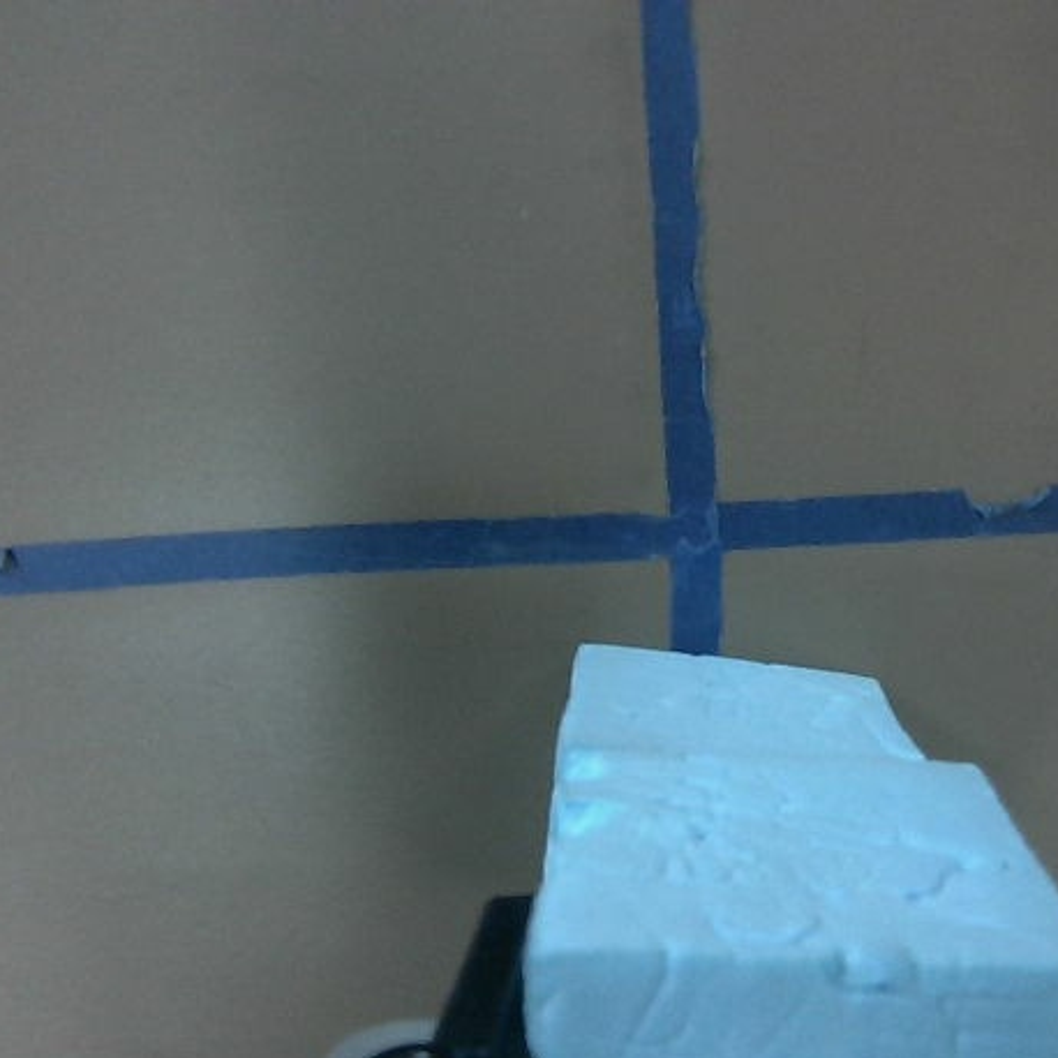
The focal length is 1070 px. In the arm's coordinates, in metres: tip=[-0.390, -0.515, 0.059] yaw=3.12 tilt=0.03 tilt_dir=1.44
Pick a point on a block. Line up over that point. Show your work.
Block: pixel (777, 925)
Going straight down, the gripper lands at: (766, 942)
Offset right in the image ≈ 0.000 m
Offset up in the image ≈ 0.020 m
Image right, in the arm's axes = (cos(yaw), sin(yaw)) = (cos(3.12), sin(3.12)) = (-1.000, 0.022)
Image up, in the arm's axes = (-sin(yaw), cos(yaw)) = (-0.022, -1.000)
Move = offset right × image right + offset up × image up = 0.000 × (-1.000, 0.022) + 0.020 × (-0.022, -1.000) = (0.000, -0.020) m
Goal = tip + move = (-0.390, -0.515) + (0.000, -0.020) = (-0.390, -0.535) m
Length of the move = √(0.000² + (-0.020)²) = 0.02000 m
Lined up already (within 0.02 m)? 0.02000 ≥ 0.02, so no
